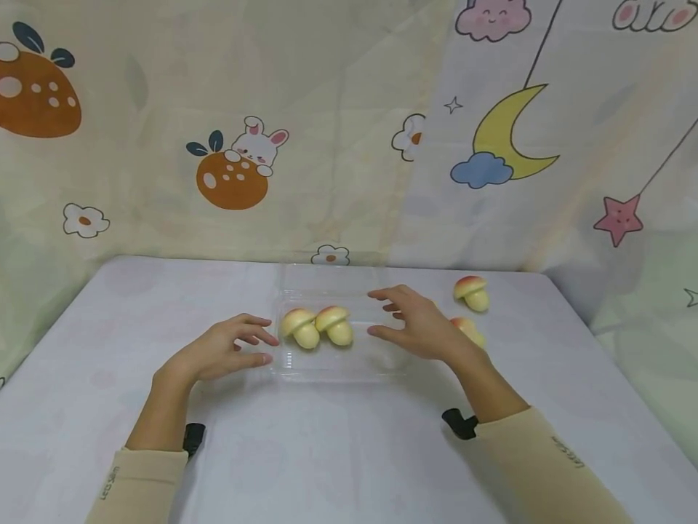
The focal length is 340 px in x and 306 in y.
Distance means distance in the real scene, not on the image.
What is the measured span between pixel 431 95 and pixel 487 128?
11.6cm

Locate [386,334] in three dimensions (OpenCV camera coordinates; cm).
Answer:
(5.0, 11.2, 47.9)

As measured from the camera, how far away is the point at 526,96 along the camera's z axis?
1.834 ft

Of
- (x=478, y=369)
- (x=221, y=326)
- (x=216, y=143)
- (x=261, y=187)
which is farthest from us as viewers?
(x=261, y=187)

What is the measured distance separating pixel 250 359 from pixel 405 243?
448 millimetres

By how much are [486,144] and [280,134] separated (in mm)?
356

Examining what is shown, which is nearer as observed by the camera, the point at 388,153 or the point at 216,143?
the point at 216,143

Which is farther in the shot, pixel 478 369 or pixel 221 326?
pixel 221 326

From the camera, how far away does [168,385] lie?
38.1cm

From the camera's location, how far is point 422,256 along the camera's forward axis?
0.793 m

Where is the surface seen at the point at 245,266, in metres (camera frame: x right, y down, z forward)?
(-0.235, 0.011, 0.745)

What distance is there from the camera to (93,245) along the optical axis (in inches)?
25.86

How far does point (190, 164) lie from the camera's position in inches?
22.87

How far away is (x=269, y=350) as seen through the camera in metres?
0.574

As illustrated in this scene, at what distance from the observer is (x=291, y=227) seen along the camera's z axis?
709 millimetres

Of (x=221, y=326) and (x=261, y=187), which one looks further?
(x=261, y=187)

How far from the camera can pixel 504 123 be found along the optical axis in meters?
0.587

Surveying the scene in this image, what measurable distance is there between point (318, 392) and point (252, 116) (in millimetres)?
485

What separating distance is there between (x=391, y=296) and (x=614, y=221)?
0.478 m

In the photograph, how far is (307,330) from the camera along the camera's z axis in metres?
0.572

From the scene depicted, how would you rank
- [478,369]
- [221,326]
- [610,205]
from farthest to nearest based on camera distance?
[610,205] > [221,326] > [478,369]

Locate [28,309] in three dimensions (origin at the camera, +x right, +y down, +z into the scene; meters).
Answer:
(-0.541, 0.089, 0.517)

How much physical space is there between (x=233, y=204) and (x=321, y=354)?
1.158ft
